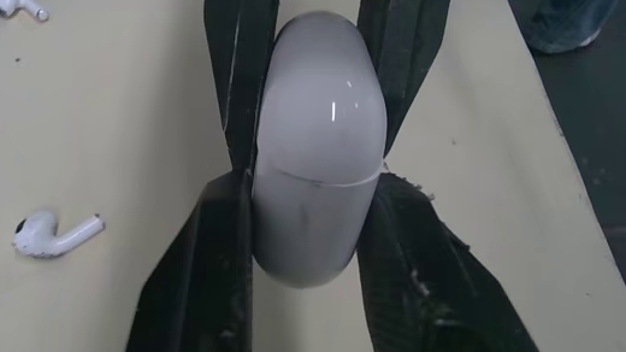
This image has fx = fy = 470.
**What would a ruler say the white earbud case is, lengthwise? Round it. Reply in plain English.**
Maybe 5 centimeters.

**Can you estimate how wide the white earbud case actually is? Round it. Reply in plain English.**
Approximately 2 centimeters.

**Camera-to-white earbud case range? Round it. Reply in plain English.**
The white earbud case sits about 7 centimeters away.

